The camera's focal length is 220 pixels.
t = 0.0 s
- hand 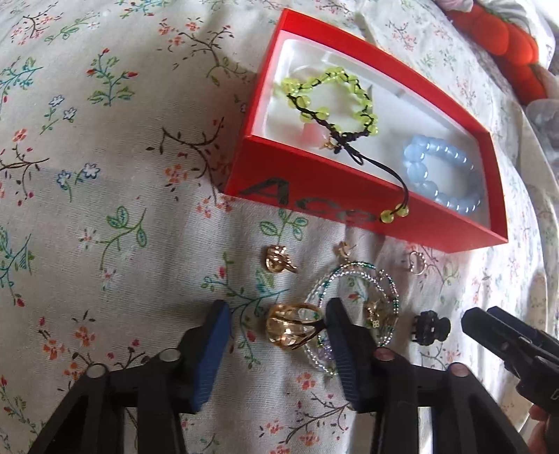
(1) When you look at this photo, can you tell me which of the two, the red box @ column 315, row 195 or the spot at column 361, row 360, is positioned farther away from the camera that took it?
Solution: The red box @ column 315, row 195
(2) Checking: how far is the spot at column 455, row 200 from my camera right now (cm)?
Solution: 12.7 centimeters
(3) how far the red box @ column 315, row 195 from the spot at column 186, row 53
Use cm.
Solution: 12.2 centimeters
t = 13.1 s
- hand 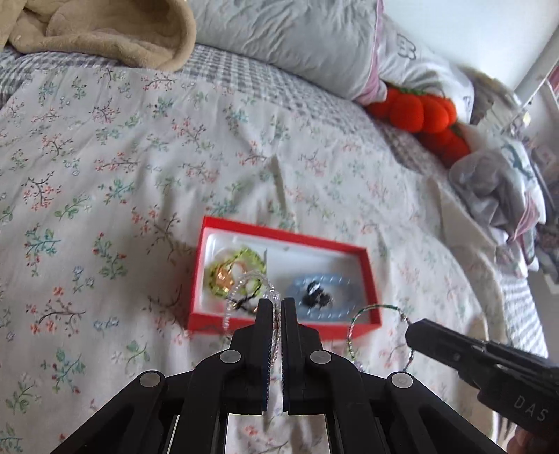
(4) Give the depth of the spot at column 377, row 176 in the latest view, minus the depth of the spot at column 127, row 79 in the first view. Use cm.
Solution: 39.8 centimeters
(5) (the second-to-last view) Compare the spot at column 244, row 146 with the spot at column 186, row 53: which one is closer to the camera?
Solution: The spot at column 244, row 146
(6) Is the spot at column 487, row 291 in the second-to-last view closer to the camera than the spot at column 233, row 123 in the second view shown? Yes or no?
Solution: Yes
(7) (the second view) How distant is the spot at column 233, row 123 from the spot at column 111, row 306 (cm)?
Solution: 33.4 centimeters
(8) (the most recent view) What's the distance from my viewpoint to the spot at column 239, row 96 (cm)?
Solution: 40.5 centimeters
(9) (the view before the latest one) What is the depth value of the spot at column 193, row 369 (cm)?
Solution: 7.0 centimeters
